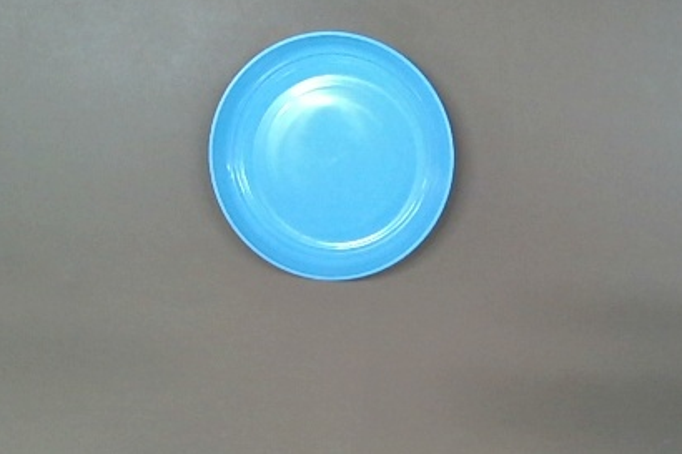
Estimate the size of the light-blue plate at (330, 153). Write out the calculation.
Actual span ≈ 19.8 cm
Edge pixels: (331, 32), (331, 278)
Span in pixels = 278 − 32 = 246 px
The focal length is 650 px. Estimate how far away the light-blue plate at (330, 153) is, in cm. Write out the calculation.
Distance = focal length × actual span / span in pixels = 650 × 19.8 / 246 = 52.3 cm
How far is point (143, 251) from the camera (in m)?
0.56
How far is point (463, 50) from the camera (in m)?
0.52
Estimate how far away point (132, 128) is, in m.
0.54
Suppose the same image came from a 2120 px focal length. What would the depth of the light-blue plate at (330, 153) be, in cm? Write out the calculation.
Distance = focal length × actual span / span in pixels = 2120 × 19.8 / 246 = 170.6 cm
